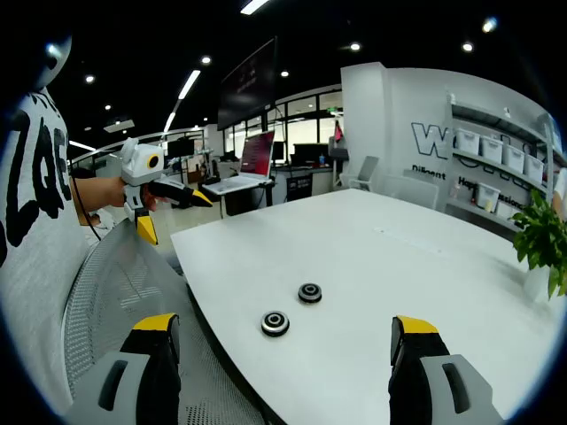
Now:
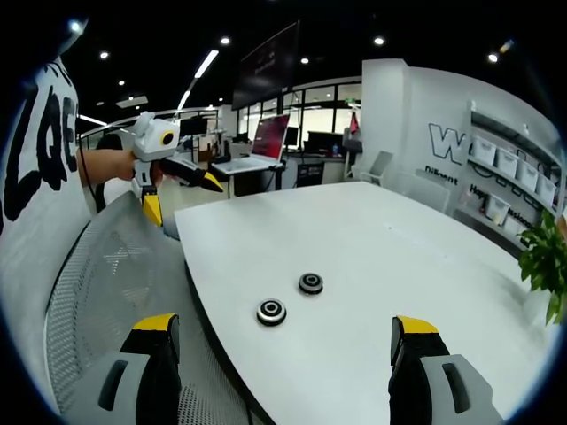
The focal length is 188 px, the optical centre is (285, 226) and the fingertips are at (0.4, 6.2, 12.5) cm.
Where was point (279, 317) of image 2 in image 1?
[282, 327]
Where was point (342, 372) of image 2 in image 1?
[345, 375]
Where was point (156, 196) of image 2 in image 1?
[148, 216]
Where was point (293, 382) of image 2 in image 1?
[300, 389]
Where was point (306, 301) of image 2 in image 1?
[307, 310]
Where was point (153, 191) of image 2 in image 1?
[145, 213]
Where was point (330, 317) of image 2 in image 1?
[330, 324]
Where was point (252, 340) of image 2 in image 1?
[259, 351]
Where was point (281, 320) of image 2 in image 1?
[285, 331]
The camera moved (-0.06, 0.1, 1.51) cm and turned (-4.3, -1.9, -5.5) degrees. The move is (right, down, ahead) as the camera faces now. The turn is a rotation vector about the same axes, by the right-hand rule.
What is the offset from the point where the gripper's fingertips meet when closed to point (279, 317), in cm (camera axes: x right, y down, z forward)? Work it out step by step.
Same point in image 1: (282, 327)
Lens distortion: small
Corrected for the turn = (282, 327) rotated by (4.3, 1.9, 5.5) degrees = (280, 309)
Shift in y = 309 - 317 = -8 px, too small to triangulate
Depth by eye ~ 24.5 cm
Right of the camera ~ -0.9 cm
Down from the camera ~ 13.0 cm
Offset = (right, down, depth) - fingertips = (-0.9, 13.0, 24.5) - (0.4, 6.2, 12.5) = (-1.3, 6.8, 12.0) cm
If I closed now, would that point be between the fingertips? no
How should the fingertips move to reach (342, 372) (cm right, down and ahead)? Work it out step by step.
Same point in image 1: (345, 375)
Lens distortion: too large to triangulate
Depth by eye ~ 18.1 cm
Right of the camera ~ 7.4 cm
Down from the camera ~ 19.0 cm
Offset = (right, down, depth) - fingertips = (7.4, 19.0, 18.1) - (0.4, 6.2, 12.5) = (7.0, 12.8, 5.6) cm
If I closed now, would that point be between the fingertips? no
